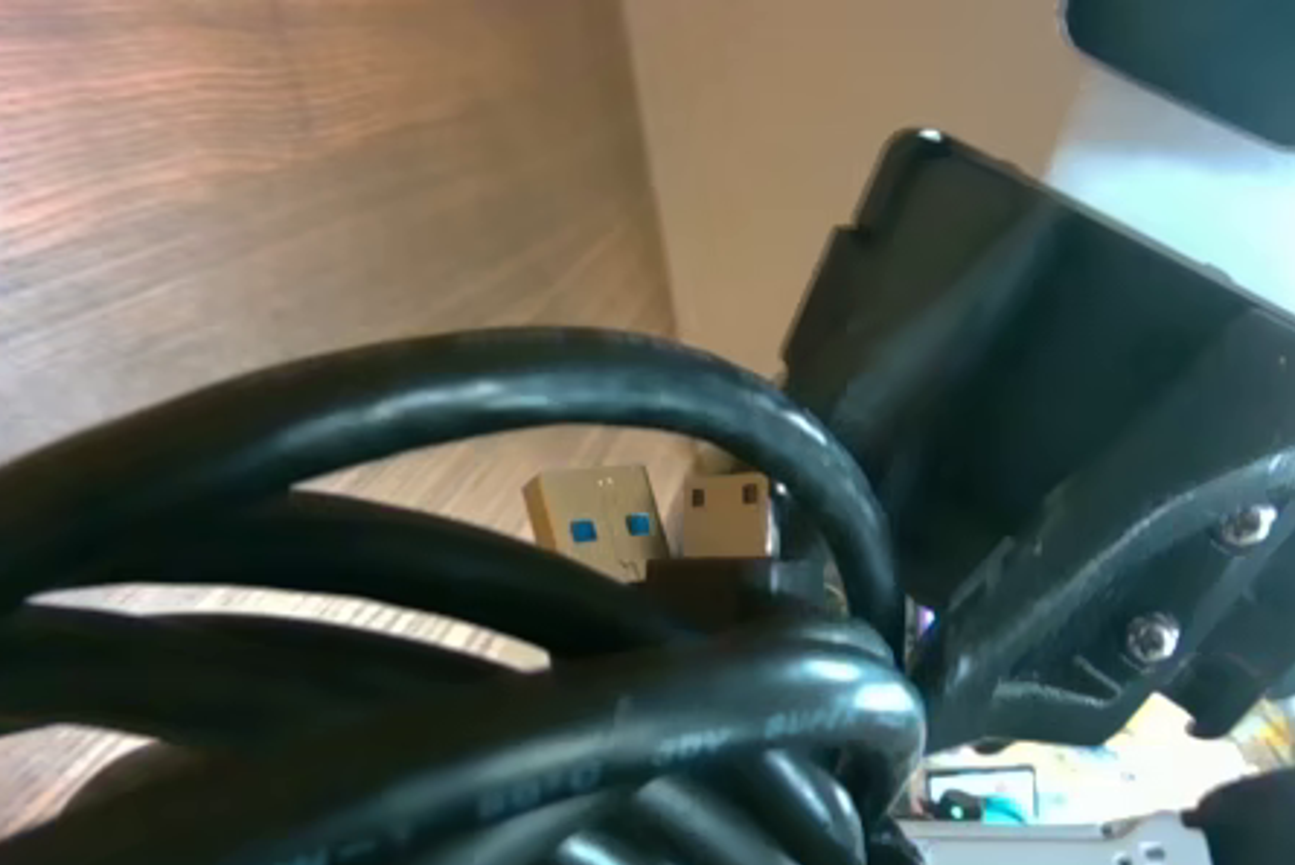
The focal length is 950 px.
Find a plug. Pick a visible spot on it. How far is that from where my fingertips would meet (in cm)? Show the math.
Where the fingertips would meet: at (745, 861), depth ~ 9.5 cm
Plug: at (595, 522), depth ~ 10.0 cm
Forward = object depth - fingertip depth = 10.0 - 9.5 = 0.5 cm
Right of the fingertips ~ -1.6 cm
Down from the fingertips ~ -3.4 cm
Total distance = sqrt(forward**2 + right**2 + down**2) = sqrt(0.5**2 + (-1.6)**2 + (-3.4)**2) = 3.8 cm
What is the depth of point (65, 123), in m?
0.266
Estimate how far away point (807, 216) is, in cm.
83.3
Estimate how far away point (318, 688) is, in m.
0.066
